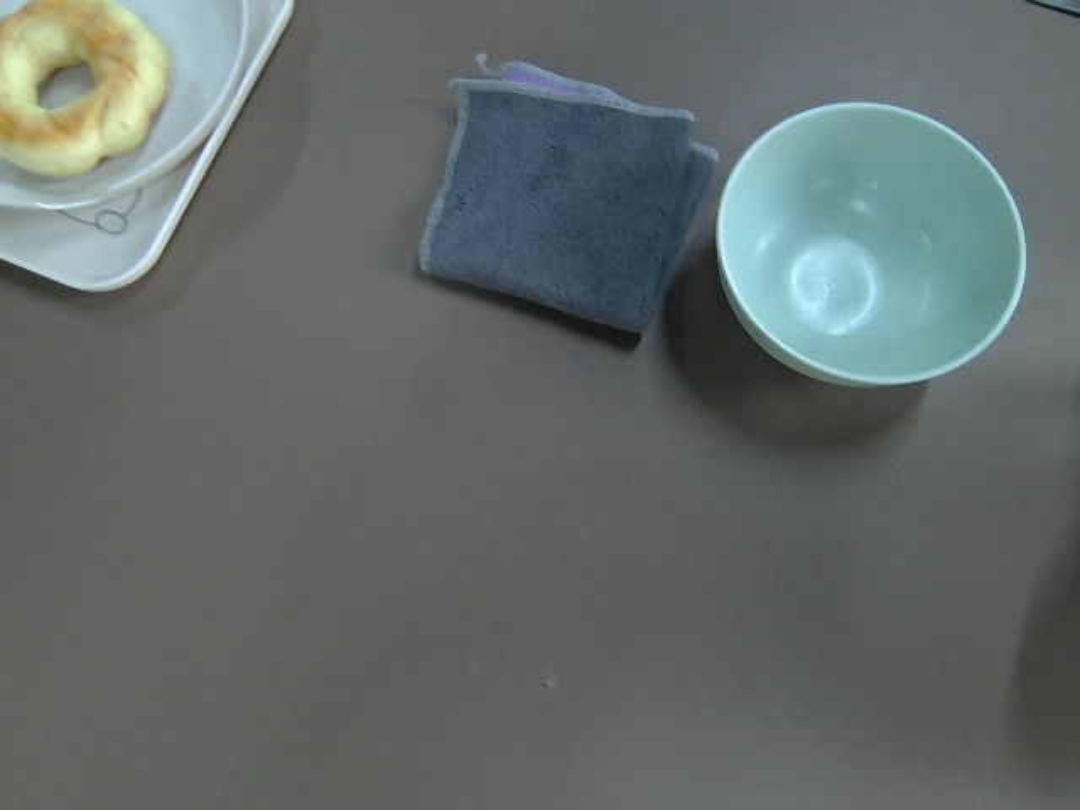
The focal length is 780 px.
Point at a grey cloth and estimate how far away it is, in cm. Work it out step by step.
Location: (576, 184)
Edge pixels: (448, 160), (687, 228)
Size in the image = sqrt((687 - 448)**2 + (228 - 160)**2) = 248 px
Real size ~ 13.0 cm
Distance = focal length * real size / size in the image = 780 * 13.0 / 248 = 40.9 cm
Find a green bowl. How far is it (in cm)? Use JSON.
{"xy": [871, 232], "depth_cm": 38.6}
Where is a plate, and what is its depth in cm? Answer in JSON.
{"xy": [199, 32], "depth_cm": 43.5}
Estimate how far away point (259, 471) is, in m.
0.382
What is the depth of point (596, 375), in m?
0.389
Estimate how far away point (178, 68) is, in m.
0.430
